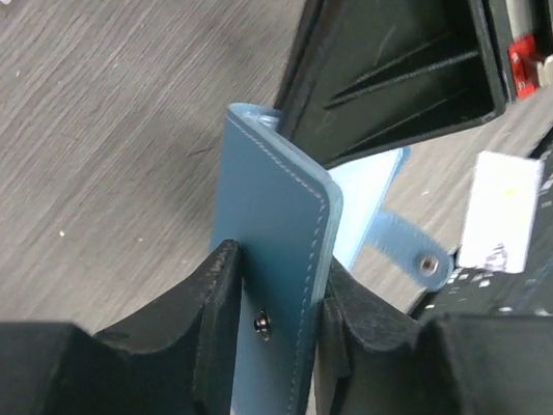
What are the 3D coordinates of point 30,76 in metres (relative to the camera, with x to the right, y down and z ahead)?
(-0.140, -0.075, 0.253)

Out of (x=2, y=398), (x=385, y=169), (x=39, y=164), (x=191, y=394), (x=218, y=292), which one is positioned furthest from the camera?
(x=39, y=164)

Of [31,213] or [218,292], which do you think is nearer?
[218,292]

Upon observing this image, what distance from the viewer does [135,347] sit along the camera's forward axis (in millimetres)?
68

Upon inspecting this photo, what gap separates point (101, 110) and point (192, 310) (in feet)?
0.687

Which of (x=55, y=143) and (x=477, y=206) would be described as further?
(x=477, y=206)

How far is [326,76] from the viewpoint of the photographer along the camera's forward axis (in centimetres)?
14.1

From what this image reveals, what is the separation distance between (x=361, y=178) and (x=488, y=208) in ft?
0.630

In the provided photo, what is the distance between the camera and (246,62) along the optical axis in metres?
0.277

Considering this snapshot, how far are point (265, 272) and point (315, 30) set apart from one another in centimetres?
7.4

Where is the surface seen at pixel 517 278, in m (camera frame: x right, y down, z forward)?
(0.183, 0.054, 0.338)

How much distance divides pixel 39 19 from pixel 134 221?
12.6cm

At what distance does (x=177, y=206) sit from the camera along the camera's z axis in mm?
280

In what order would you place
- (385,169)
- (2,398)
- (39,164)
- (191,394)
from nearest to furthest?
(2,398)
(191,394)
(385,169)
(39,164)

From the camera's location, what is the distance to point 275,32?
0.279 m

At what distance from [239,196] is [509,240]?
0.868ft

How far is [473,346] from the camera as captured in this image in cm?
3.3

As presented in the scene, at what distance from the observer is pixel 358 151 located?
0.516 ft

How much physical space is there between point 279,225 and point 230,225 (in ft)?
0.131

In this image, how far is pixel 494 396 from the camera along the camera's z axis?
0.102 feet

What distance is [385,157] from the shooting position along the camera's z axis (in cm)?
17.7

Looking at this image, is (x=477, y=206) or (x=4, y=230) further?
(x=477, y=206)

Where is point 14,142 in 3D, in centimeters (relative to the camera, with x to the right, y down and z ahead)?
(-15.0, -3.7, 25.5)
